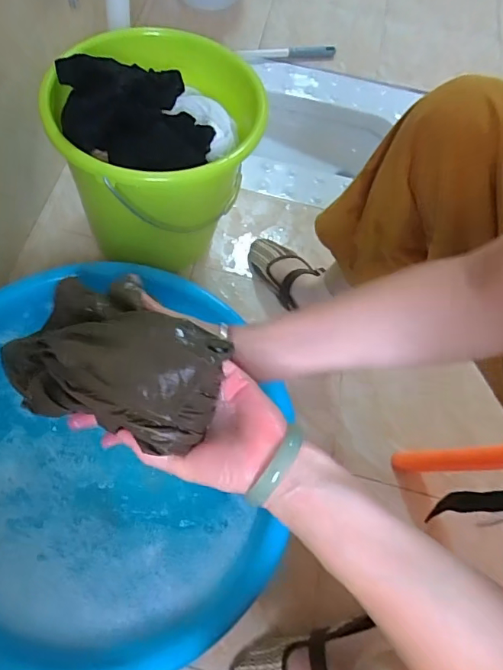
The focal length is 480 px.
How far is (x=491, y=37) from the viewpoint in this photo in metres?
1.305

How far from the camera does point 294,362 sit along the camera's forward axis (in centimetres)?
42.8

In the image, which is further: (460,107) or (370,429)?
(370,429)

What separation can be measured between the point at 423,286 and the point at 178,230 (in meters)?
0.421

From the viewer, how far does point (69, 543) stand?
0.572 meters

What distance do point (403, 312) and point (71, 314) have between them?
1.008 feet

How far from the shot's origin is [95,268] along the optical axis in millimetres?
660

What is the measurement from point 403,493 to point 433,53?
1056 mm

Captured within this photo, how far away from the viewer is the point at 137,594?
57.3 centimetres

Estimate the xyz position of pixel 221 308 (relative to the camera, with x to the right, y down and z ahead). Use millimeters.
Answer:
(-46, -39, 675)

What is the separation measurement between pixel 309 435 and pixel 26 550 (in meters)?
0.451

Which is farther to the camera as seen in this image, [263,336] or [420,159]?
[420,159]

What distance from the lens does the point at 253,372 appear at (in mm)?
443

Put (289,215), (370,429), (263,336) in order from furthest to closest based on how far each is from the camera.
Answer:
1. (289,215)
2. (370,429)
3. (263,336)

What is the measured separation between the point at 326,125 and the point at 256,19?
33.9cm

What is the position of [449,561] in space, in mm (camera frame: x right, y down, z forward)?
(109, 127, 305)

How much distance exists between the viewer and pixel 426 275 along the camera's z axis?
397mm

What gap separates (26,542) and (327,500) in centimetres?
41.6

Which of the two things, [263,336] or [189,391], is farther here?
[263,336]

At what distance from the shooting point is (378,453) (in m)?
0.820

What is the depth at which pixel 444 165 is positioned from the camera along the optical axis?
473mm

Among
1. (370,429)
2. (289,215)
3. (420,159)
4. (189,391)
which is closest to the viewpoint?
(189,391)

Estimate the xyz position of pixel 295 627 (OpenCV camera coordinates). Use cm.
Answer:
(5.2, 39.1, 69.7)
